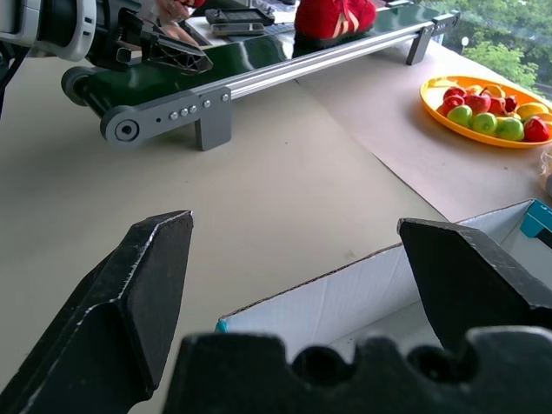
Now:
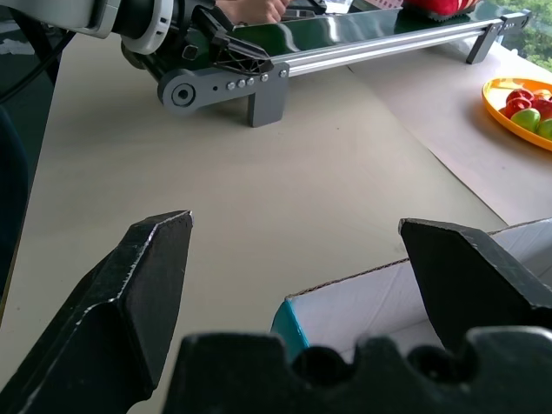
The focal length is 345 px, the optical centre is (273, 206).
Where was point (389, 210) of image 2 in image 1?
[338, 219]
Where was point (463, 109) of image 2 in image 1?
[404, 110]
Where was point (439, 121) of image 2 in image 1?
[382, 124]
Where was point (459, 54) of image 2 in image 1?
[400, 56]
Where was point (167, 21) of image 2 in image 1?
moved
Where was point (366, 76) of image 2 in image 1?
[311, 87]
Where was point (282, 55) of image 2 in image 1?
[223, 79]
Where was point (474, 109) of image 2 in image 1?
[414, 109]
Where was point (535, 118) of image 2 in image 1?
[468, 114]
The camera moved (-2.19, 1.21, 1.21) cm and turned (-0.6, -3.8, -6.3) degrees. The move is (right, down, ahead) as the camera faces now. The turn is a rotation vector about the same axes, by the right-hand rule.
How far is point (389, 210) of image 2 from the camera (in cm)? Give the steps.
Same point in image 1: (338, 219)
Lens distortion: small
Corrected for the turn = (338, 219) rotated by (0.6, 3.8, 6.3) degrees = (360, 224)
Shift in x = 360 − 389 = -29 px
Pixels from centre = 360 − 273 = 87 px
Depth = (focal length × move right − pixels from centre × move ahead) ÷ shift = (345 × (-2.19) − 87 × 1.21) ÷ (-29) = (-755.55 − 105.27) ÷ (-29) = -860.82 ÷ (-29) = 29.7 cm
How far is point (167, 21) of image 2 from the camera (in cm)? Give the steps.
Same point in image 1: it moved, so can't triangulate
Estimated depth ≈ 25.1 cm
